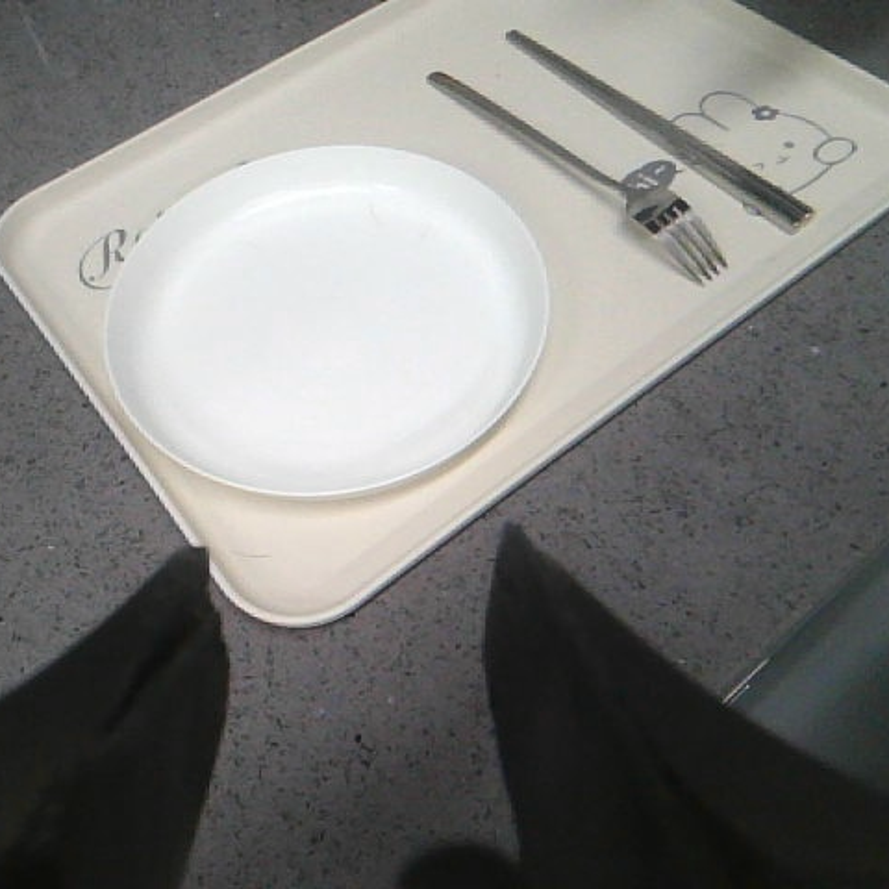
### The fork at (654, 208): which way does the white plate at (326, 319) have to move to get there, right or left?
Right

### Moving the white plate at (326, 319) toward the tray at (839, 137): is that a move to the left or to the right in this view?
Right

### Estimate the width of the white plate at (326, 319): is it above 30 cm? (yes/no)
No

